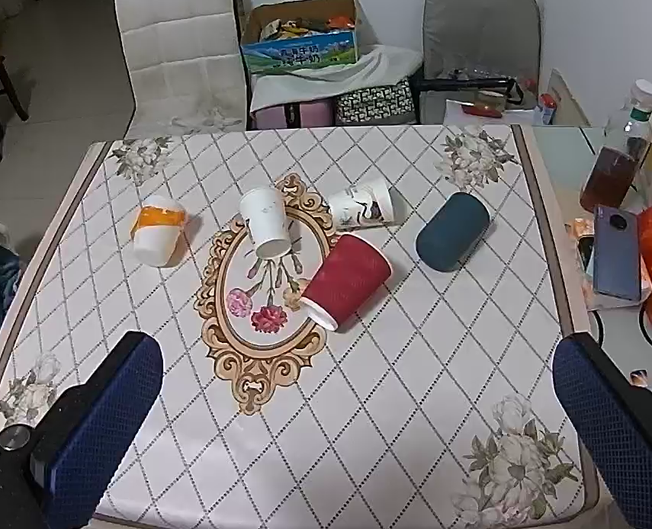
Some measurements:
Input: How far is the phone at x=617, y=243 to the spot at x=421, y=52, in cm? Just the number.
Output: 106.7
Input: Is the phone at x=617, y=243 farther from the camera than the spot at x=205, y=100, or is it the other way around?
Output: spot at x=205, y=100
Input: How far away from the viewer does the spot at x=162, y=484 sit, in cm? Just the number.
Output: 49.0
Input: Could you figure out which of the spot at x=421, y=52 and the bottle at x=612, y=171 is farther away?
Output: spot at x=421, y=52
Input: From the camera's point of view, is the spot at x=147, y=377 or the spot at x=268, y=453 farther away?
Output: spot at x=268, y=453
